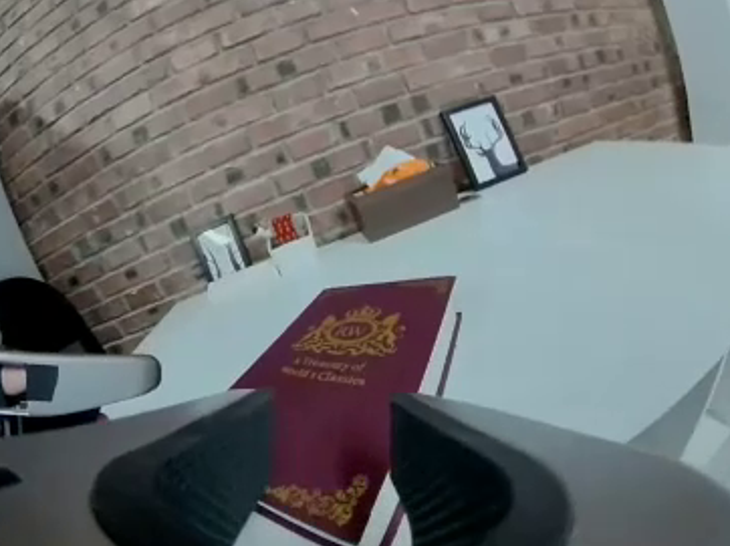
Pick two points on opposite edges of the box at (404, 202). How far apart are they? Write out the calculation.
Physical size ≈ 20.0 cm
Edges: (357, 219), (455, 186)
Apparent size = sqrt((455 - 357)^2 + (219 - 186)^2) = 103 px
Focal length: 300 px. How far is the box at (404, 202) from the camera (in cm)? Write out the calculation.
Depth = focal length * physical size / apparent size = 300 * 20.0 / 103 = 58.3 cm
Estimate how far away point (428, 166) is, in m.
0.553
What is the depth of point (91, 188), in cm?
61.4
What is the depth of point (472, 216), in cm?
50.0
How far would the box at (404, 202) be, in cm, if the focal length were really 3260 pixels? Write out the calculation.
Depth = focal length * physical size / apparent size = 3260 * 20.0 / 103 = 633.0 cm
